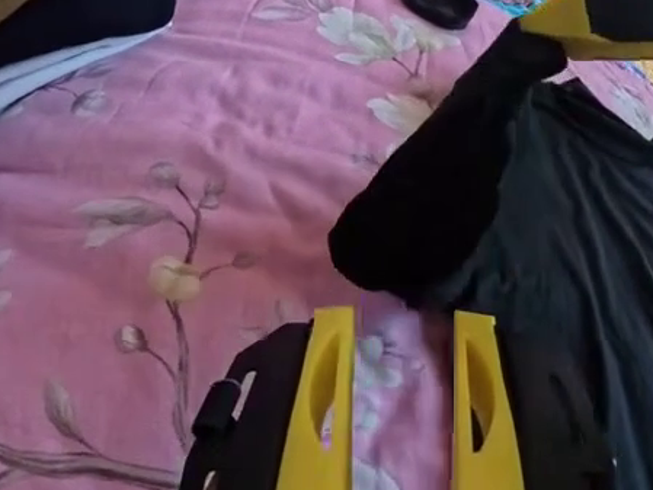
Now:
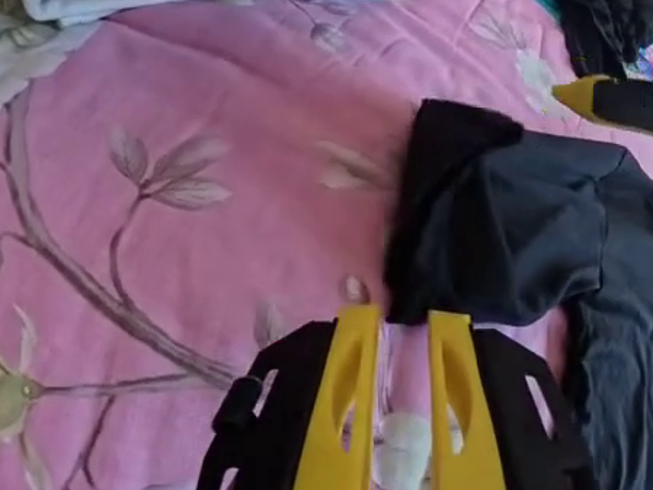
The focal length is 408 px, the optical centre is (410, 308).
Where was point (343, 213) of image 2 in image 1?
[113, 265]
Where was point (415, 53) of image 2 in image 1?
[185, 70]
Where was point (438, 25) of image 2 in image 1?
[215, 32]
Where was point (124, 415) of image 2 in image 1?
out of view
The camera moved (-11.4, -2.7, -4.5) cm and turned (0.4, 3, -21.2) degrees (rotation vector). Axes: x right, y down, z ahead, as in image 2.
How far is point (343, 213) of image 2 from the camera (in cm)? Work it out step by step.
Match in image 1: (113, 265)
Lens distortion: too large to triangulate
Estimated depth ≈ 22.4 cm
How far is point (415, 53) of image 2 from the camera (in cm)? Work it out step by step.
Match in image 1: (185, 70)
Lens distortion: too large to triangulate
Estimated depth ≈ 30.1 cm
